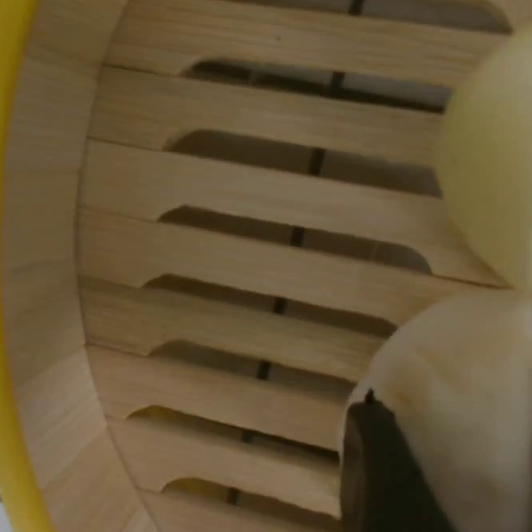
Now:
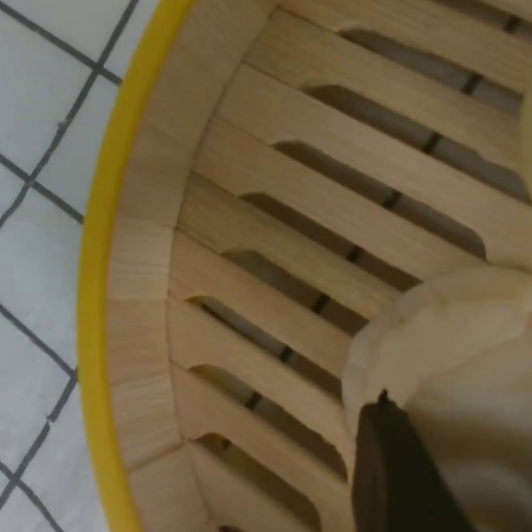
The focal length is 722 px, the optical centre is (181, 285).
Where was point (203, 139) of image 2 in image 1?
[78, 238]
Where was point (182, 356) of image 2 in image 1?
[148, 480]
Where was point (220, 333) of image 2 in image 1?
[179, 441]
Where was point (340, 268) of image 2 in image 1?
[281, 329]
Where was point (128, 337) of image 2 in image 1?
[82, 508]
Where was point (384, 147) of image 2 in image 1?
[279, 185]
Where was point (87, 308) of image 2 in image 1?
[23, 517]
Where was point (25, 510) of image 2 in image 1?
out of view
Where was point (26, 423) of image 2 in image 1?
out of view
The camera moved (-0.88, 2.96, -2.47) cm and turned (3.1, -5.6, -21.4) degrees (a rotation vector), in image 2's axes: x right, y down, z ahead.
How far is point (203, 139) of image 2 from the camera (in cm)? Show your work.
In image 1: (78, 238)
Lens distortion: small
Without the rotation = (78, 238) rotated by (-3.1, 5.6, 21.4) degrees = (165, 255)
Parallax in y = 255 - 139 = 116 px
Pixels from centre = 255 - 285 = -30 px
Depth = (focal length · move down - pixels from centre · move ahead) / parallax = (722 · 2.96 - (-30) · (-2.47)) / 116 = (2137.12 - 74.1) / 116 = 2063.02 / 116 = 17.8 cm
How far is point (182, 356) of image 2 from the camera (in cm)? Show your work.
In image 1: (148, 480)
Lens distortion: small
Without the rotation = (148, 480) rotated by (-3.1, 5.6, 21.4) degrees = (140, 508)
Parallax in y = 508 - 356 = 152 px
Pixels from centre = 508 - 285 = 223 px
Depth = (focal length · move down - pixels from centre · move ahead) / parallax = (722 · 2.96 - 223 · (-2.47)) / 152 = (2137.12 - (-550.81)) / 152 = 2687.93 / 152 = 17.7 cm
